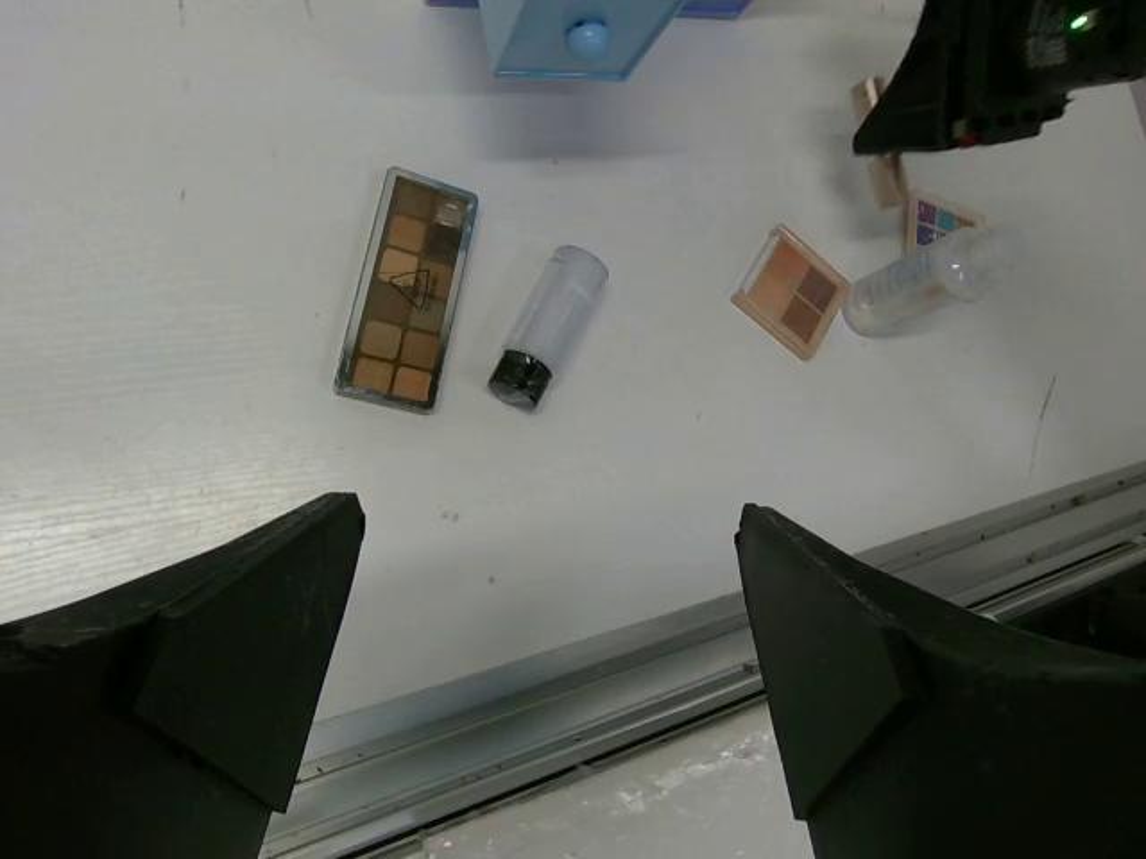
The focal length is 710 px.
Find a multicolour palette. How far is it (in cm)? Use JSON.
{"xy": [933, 219], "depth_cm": 52.9}
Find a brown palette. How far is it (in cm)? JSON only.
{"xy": [794, 294], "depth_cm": 46.9}
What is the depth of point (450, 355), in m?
0.387
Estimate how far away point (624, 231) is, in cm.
43.7
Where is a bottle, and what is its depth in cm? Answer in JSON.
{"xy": [960, 267], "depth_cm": 40.4}
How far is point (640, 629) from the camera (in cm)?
40.4
